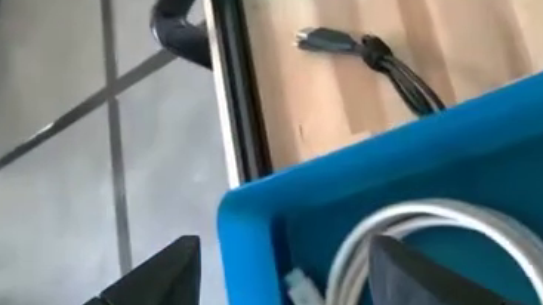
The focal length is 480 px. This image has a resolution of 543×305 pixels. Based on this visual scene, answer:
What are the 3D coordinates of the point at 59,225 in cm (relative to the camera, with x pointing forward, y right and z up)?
(209.3, -95.2, -33.0)

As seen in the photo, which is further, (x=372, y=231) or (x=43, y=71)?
(x=43, y=71)

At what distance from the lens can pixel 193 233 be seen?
1581 millimetres

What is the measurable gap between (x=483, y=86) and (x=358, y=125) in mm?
81

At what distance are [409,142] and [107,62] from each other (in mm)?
1984

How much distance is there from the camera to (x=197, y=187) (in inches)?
62.85

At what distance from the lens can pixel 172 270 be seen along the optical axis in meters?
0.08

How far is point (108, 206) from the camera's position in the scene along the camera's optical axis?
188.9cm

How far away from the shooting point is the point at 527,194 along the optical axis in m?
0.26

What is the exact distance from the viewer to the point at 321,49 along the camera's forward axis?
1.162 ft

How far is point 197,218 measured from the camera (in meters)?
1.58

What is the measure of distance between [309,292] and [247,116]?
0.14 meters

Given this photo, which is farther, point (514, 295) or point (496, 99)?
point (514, 295)

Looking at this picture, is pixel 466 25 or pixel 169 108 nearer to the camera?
pixel 466 25

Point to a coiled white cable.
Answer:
(533, 259)

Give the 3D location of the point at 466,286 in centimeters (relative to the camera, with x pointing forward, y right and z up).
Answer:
(7.9, 3.2, -2.2)

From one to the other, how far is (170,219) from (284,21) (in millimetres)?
1363

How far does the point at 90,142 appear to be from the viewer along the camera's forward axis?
2.03m
